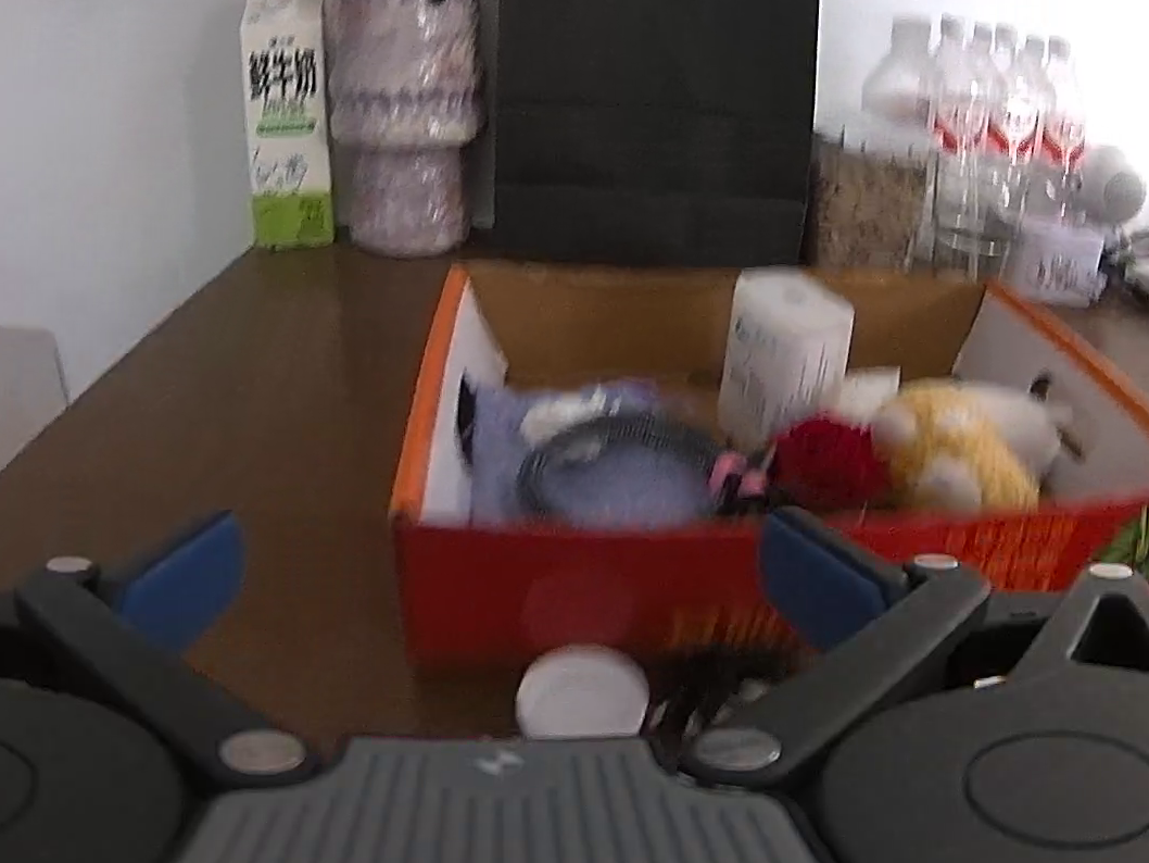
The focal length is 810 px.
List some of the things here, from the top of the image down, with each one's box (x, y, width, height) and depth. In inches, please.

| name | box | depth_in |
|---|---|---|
| clear plastic bottle | [862, 16, 72, 112] | 26.5 |
| white plastic bottle | [930, 16, 62, 139] | 25.1 |
| white plastic bottle | [989, 30, 63, 134] | 24.9 |
| white plastic bottle | [1041, 36, 45, 136] | 24.6 |
| yellow plush toy | [870, 383, 169, 130] | 12.0 |

